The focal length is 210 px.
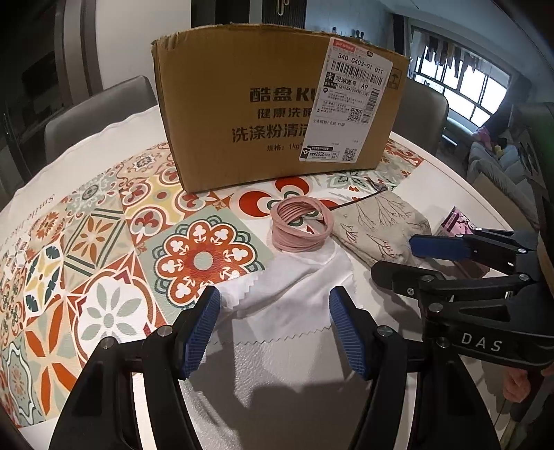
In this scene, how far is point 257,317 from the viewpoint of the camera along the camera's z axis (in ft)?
0.408

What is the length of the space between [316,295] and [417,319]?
3.26 inches

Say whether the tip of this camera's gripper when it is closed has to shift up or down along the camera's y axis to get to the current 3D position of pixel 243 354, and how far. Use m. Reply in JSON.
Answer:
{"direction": "down", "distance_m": 0.035}

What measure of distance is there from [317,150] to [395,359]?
186mm

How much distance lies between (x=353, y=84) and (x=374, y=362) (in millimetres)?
199

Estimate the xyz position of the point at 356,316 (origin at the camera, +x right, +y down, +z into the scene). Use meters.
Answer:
(0.037, 0.036, 0.086)

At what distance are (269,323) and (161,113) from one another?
0.547ft

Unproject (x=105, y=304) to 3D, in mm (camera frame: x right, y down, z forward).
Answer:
(-129, 53, 118)

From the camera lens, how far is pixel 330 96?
0.490 ft

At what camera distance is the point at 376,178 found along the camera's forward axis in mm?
230

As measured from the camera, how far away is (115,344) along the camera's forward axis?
0.061 meters

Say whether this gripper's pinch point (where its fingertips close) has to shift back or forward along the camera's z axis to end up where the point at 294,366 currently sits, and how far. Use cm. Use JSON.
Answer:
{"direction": "back", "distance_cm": 2.4}

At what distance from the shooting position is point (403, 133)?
37.5 cm

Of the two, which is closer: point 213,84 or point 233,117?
point 213,84

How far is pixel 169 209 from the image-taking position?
7.15 inches

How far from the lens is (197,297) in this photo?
0.131 metres

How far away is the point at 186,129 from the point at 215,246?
0.310 feet

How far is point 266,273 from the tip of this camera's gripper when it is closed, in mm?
12

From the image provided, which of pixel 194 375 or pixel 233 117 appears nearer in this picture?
pixel 194 375

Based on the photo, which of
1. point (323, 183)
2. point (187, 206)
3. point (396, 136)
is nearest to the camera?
point (187, 206)

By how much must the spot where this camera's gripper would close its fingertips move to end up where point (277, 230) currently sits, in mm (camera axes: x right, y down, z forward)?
(2, -38, 19)

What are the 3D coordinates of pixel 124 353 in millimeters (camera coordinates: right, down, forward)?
(-63, 49, 62)

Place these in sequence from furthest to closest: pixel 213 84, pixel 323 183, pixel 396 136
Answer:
pixel 396 136 → pixel 323 183 → pixel 213 84

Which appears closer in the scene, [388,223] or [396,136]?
[388,223]

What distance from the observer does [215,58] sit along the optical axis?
0.103m

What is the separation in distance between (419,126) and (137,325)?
1.841ft

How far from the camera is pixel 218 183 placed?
19.2 centimetres
